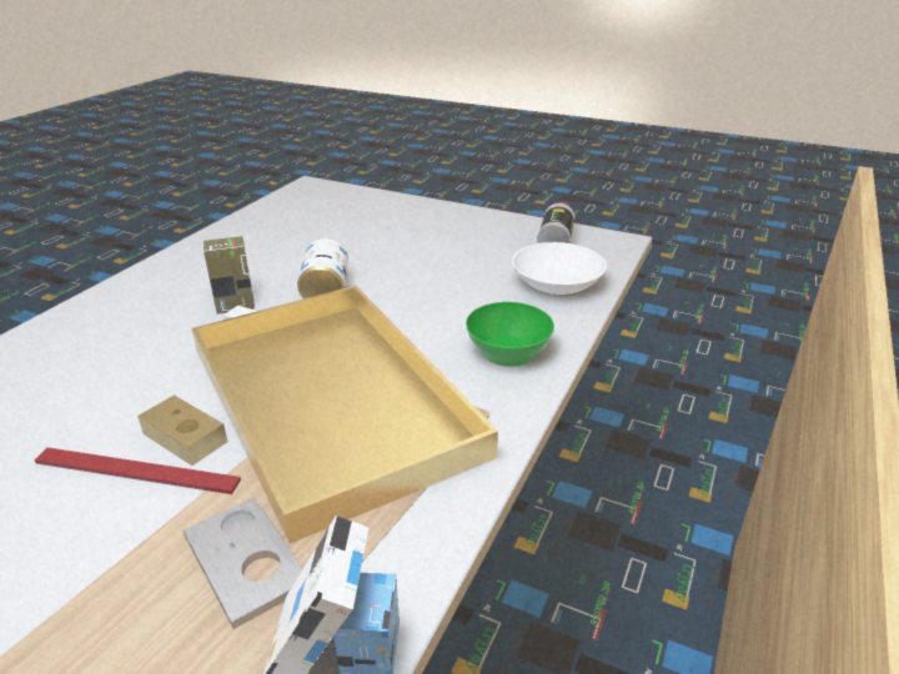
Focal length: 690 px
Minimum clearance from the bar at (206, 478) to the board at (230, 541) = 28 millimeters
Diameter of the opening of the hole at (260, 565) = 37 millimeters
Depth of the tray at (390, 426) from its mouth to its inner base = 36 millimeters
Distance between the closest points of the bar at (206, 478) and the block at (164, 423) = 12 millimeters
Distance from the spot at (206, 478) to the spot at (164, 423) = 99 millimeters
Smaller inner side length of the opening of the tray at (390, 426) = 240 millimeters
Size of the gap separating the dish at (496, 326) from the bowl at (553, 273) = 88 millimeters
